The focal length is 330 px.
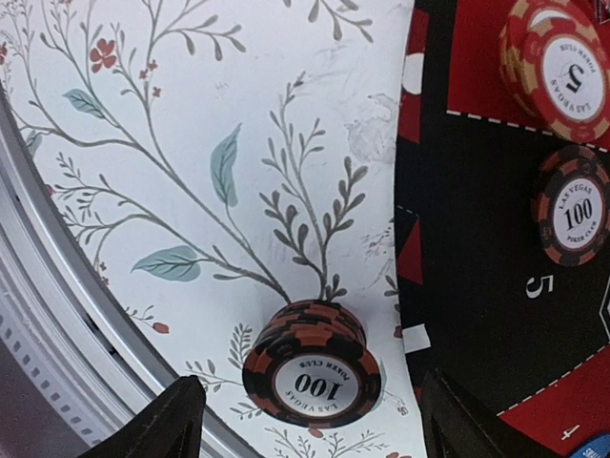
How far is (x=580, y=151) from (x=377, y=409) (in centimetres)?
13.3

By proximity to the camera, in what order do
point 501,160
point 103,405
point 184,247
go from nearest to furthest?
point 501,160 < point 184,247 < point 103,405

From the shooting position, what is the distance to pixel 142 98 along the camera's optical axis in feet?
0.35

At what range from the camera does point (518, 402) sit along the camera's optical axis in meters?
0.12

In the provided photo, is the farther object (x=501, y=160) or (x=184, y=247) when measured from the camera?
(x=184, y=247)

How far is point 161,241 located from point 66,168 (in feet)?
0.20

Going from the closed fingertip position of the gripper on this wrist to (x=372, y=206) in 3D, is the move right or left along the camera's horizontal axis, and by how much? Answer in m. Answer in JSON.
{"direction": "right", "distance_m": 0.020}

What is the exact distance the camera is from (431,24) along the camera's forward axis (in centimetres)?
8.8

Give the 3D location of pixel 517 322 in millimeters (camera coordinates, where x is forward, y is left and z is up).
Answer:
(107, -84, -38)

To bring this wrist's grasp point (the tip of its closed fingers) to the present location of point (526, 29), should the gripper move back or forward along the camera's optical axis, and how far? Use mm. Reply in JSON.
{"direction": "back", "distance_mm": 25}

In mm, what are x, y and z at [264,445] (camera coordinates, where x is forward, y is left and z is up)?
(140, 22, -112)

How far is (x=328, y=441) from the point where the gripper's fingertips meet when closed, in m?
0.07

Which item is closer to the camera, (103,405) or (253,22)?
(253,22)

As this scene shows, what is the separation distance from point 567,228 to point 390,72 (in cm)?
8.3

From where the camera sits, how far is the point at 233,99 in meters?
0.10

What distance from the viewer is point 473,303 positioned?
10.8 centimetres

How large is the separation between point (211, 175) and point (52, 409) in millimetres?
224

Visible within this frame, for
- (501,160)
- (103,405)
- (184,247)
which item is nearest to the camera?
(501,160)

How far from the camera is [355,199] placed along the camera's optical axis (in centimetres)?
10.7

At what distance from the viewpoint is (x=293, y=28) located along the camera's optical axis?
0.312 feet

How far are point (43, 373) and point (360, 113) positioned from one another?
24.2 cm

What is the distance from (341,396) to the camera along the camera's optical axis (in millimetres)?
90

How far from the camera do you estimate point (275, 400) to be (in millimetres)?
93

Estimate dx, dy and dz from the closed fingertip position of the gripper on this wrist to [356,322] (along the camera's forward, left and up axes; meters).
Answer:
(0.021, -0.017, 0.018)

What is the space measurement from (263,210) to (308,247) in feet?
0.07

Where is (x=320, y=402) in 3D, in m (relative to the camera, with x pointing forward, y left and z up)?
(0.091, -0.004, -0.055)
